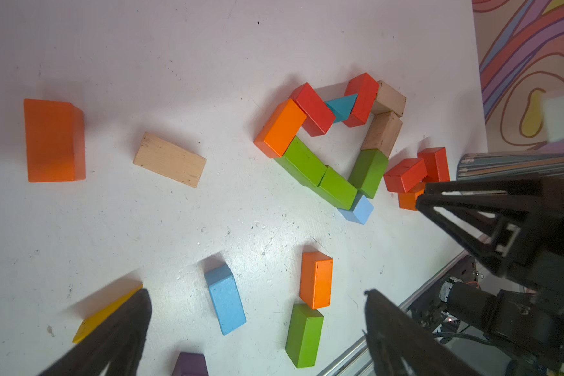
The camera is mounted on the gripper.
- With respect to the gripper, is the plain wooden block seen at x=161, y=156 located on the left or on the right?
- Left
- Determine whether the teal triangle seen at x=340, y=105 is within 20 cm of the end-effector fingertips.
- No
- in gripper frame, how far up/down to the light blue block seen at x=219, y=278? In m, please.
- Down 0.106 m
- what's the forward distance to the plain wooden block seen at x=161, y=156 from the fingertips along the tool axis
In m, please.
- 0.125 m
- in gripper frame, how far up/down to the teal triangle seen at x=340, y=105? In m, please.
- Up 0.040 m
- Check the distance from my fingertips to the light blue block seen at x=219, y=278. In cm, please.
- 15.0 cm
